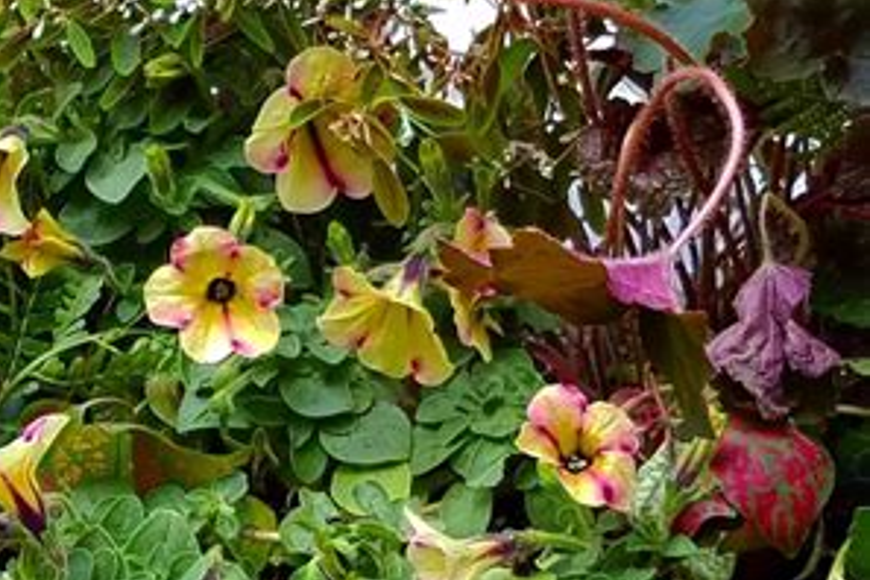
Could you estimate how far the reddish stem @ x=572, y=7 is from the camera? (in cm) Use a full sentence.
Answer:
The z-distance from the camera to the reddish stem @ x=572, y=7 is 84.3 cm.
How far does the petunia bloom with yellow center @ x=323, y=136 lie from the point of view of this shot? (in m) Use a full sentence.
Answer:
The distance between the lens and the petunia bloom with yellow center @ x=323, y=136 is 0.857 m.
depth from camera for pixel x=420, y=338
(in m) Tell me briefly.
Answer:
Measured from the camera, pixel x=420, y=338 is 0.820 m away.
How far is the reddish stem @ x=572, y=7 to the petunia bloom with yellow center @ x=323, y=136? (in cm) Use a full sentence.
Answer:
Going straight from the reddish stem @ x=572, y=7 to the petunia bloom with yellow center @ x=323, y=136 covers 8.7 cm.
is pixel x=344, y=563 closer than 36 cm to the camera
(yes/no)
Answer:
no
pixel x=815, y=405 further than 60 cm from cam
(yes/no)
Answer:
yes
